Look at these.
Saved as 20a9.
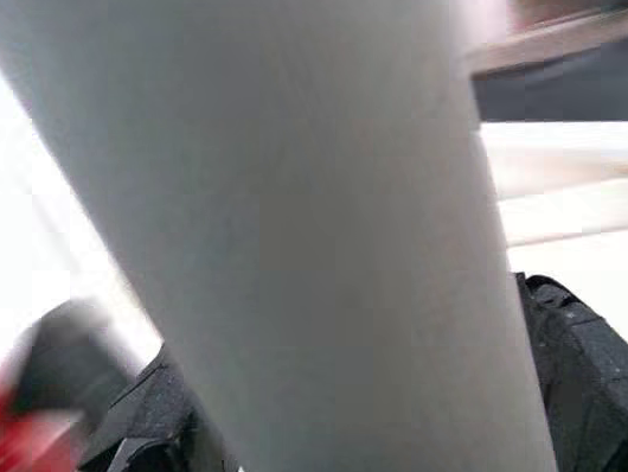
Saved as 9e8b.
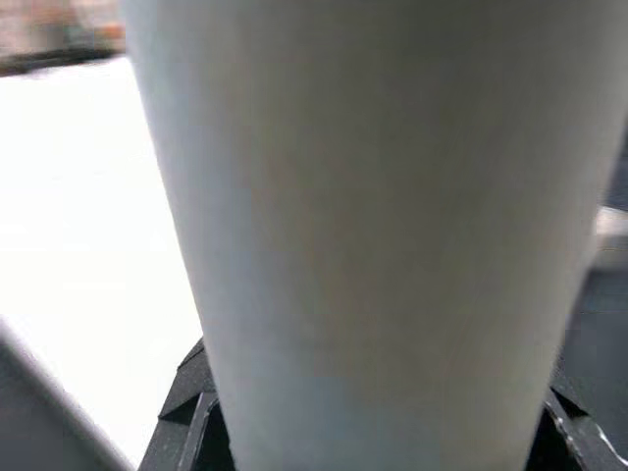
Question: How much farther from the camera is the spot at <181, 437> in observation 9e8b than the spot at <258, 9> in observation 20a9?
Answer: 2 centimetres.

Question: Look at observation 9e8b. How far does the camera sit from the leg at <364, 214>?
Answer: About 5 centimetres.

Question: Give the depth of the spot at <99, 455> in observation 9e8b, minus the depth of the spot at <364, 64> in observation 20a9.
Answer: 12 centimetres.

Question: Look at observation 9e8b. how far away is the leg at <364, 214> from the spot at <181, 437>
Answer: About 5 centimetres.

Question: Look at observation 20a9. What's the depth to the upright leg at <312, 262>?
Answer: About 5 centimetres.

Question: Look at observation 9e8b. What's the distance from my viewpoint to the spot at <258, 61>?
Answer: About 4 centimetres.

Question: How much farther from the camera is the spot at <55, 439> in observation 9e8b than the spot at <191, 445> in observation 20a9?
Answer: 11 centimetres.

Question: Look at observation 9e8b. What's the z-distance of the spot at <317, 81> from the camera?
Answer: About 4 centimetres.

